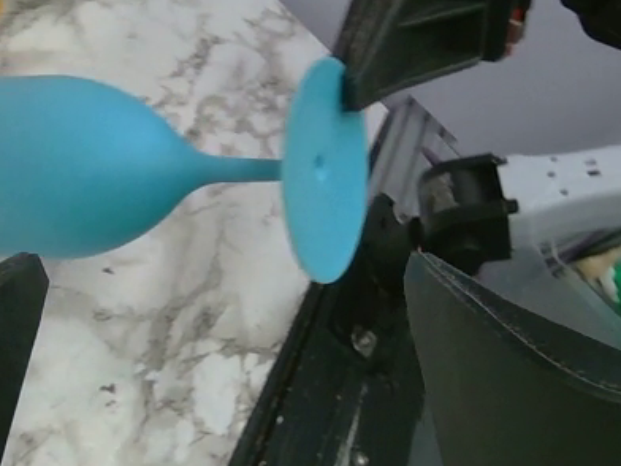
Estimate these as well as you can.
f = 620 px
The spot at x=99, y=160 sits 0.22 meters from the camera.
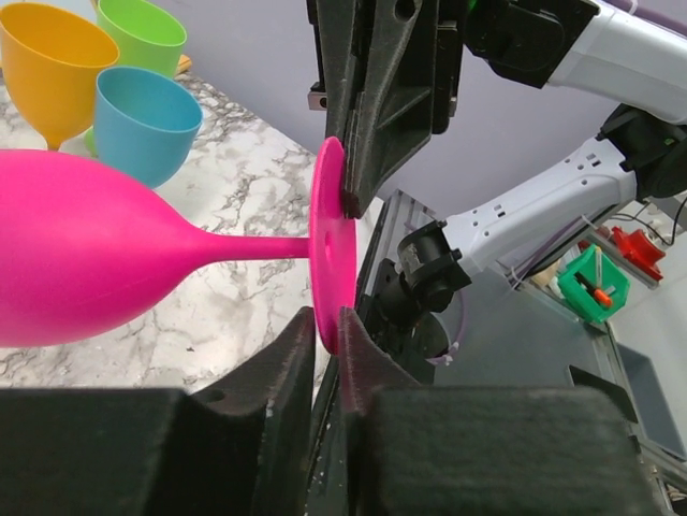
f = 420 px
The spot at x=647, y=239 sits 1.29 meters from the camera.
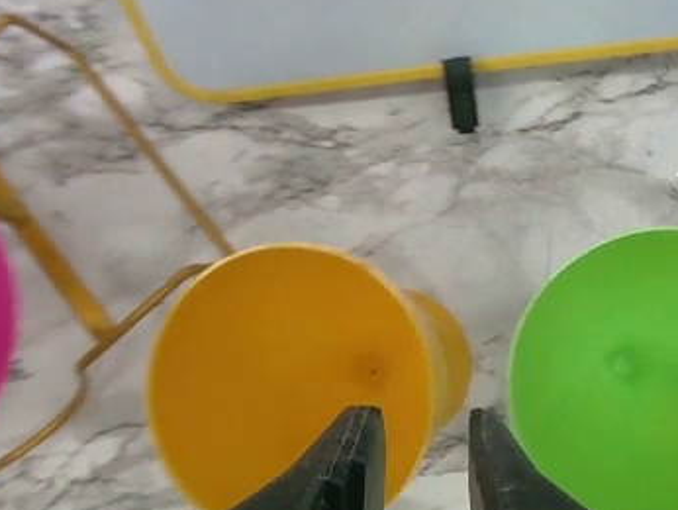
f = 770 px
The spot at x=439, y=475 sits 0.36 meters from the camera.
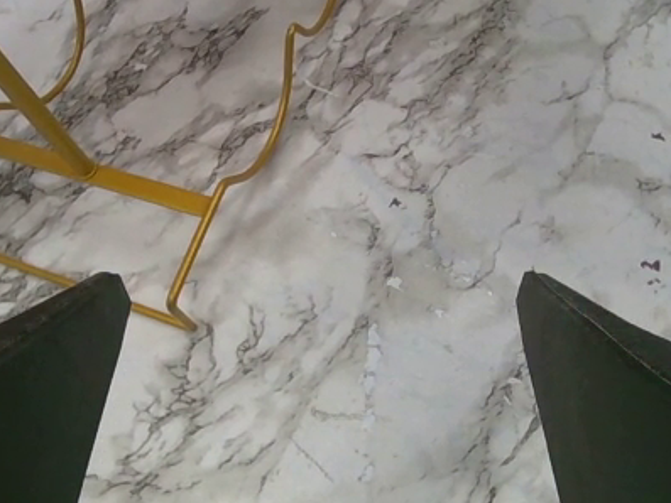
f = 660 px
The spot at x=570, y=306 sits 0.12 meters from the camera.
